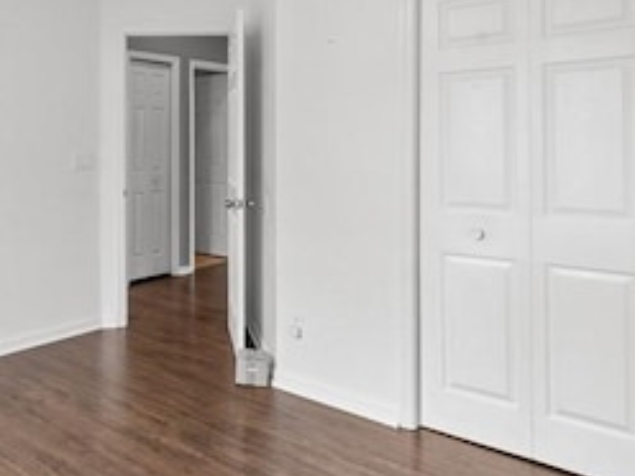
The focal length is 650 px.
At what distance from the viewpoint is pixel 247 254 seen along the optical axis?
4.31 meters

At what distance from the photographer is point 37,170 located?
387cm

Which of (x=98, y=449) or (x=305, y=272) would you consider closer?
(x=98, y=449)

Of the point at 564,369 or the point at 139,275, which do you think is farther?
the point at 139,275

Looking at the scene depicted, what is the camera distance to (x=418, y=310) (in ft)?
10.7

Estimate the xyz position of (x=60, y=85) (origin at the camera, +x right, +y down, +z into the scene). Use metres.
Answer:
(-1.71, -1.00, 3.93)

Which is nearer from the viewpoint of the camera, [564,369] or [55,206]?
[564,369]

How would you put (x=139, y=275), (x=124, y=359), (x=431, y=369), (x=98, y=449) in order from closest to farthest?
(x=98, y=449) → (x=431, y=369) → (x=124, y=359) → (x=139, y=275)

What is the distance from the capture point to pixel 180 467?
8.90ft

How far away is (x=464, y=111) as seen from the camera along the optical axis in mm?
3023

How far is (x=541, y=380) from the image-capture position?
3.02 meters

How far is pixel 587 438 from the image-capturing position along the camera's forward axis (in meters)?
2.95

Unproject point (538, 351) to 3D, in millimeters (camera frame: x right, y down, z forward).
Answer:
(835, 429, 3009)

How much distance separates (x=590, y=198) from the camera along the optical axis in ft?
9.28

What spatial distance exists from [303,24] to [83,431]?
2282mm

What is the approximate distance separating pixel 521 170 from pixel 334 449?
1.42 meters

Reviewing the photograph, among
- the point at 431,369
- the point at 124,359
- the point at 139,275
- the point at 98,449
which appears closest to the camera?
the point at 98,449

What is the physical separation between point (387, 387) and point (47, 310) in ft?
7.20

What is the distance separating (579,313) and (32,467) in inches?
88.9

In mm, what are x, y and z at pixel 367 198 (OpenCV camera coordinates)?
(199, -210, 3257)

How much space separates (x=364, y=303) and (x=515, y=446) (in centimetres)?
82

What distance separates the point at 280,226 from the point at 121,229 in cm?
141

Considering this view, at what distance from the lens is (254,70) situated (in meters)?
4.20
